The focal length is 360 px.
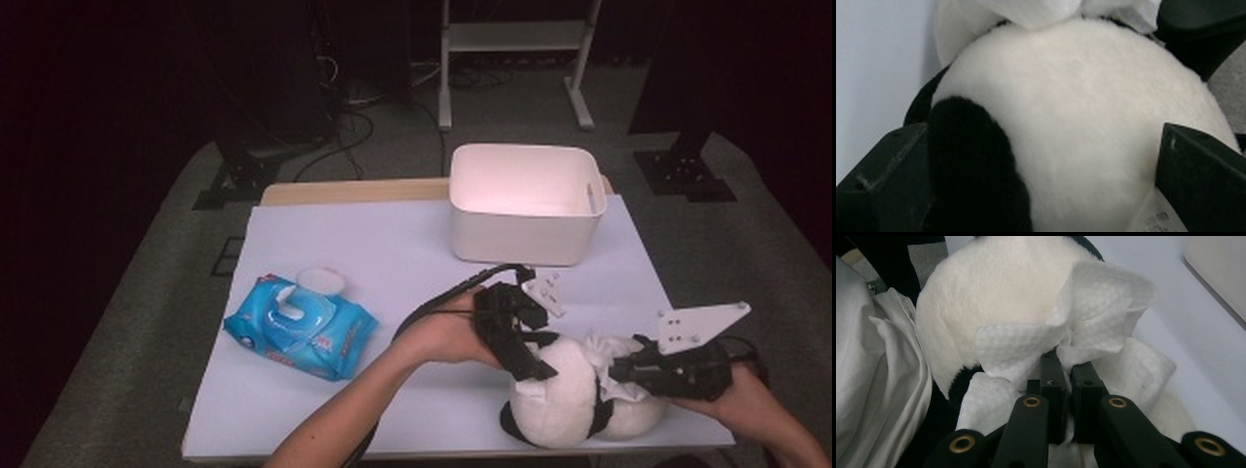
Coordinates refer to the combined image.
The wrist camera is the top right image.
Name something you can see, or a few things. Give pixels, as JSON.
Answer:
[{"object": "panda", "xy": [1091, 130]}]

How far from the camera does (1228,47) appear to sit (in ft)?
1.281

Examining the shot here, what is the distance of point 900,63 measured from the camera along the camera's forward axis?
26.4 cm

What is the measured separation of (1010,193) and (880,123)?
0.158 meters

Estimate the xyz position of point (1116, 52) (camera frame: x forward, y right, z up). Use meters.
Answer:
(0.136, 0.028, 0.024)

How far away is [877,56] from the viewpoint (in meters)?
0.264

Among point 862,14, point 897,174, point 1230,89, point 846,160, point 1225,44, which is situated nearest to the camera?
point 897,174

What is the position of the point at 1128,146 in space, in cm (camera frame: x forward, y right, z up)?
(10.0, 2.4, -0.8)

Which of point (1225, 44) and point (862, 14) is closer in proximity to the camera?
point (862, 14)

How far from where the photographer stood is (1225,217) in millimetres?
72

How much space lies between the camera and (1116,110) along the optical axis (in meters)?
0.119

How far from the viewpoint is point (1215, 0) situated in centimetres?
28.5

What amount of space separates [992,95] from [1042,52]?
0.025 metres

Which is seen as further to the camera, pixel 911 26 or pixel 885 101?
pixel 911 26

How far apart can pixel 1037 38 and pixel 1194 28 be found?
187mm

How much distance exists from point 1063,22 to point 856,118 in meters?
0.178

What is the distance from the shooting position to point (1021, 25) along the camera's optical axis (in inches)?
5.50

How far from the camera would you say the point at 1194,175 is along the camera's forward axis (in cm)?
8.2
